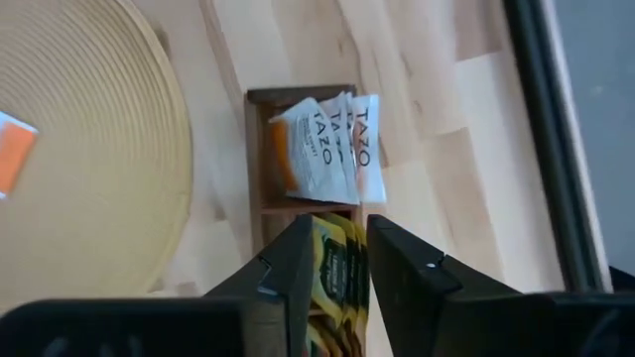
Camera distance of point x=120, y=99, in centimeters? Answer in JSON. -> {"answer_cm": 25.9}
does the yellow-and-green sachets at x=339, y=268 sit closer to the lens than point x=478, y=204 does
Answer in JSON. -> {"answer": true}
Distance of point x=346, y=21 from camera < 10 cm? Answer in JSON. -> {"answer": false}
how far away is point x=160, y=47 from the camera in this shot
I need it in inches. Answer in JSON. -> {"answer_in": 10.1}
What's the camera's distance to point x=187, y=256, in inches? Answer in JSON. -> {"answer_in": 10.8}
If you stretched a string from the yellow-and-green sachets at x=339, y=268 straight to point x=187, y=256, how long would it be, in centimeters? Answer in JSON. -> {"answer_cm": 14.5}
